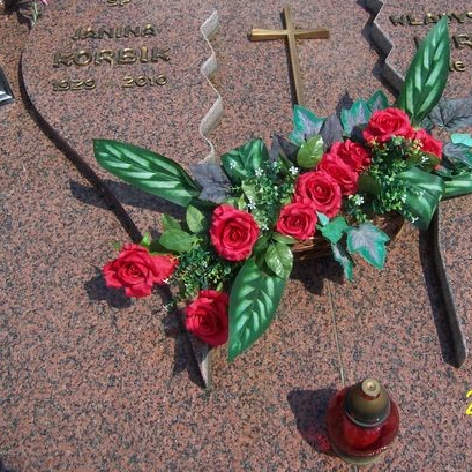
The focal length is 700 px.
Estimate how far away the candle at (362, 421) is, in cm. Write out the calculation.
Edges: (365, 378), (365, 464)
Real size ≈ 11.8 cm
Apparent size = 464 - 378 = 86 px
Distance from the camera = focal length * real size / apparent size = 700 * 11.8 / 86 = 96.0 cm
